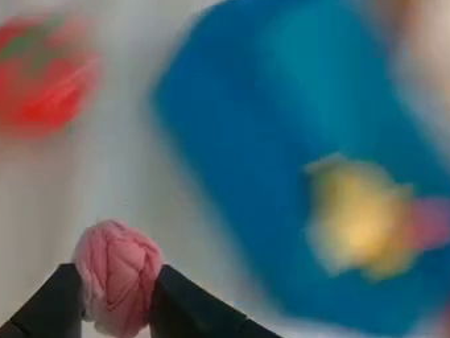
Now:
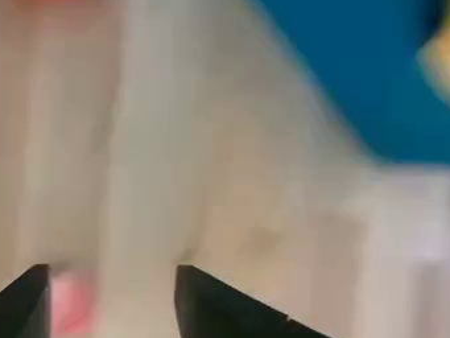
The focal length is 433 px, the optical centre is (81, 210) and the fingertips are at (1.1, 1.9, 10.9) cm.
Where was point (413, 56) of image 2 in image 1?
[302, 230]
